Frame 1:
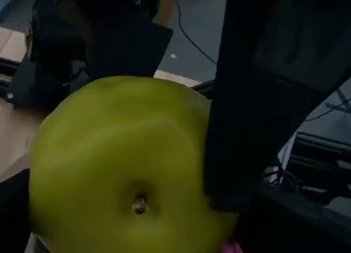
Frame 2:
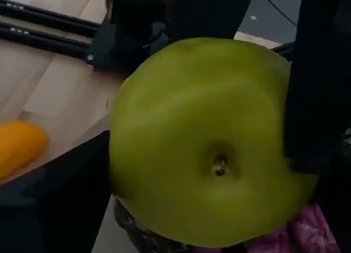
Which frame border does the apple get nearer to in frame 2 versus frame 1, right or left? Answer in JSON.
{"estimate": "right"}
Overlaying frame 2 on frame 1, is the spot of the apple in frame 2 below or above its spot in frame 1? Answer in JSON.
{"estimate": "above"}
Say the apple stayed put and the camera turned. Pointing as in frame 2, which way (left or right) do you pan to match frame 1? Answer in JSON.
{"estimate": "right"}
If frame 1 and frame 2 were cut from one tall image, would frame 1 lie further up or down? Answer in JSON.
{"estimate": "up"}
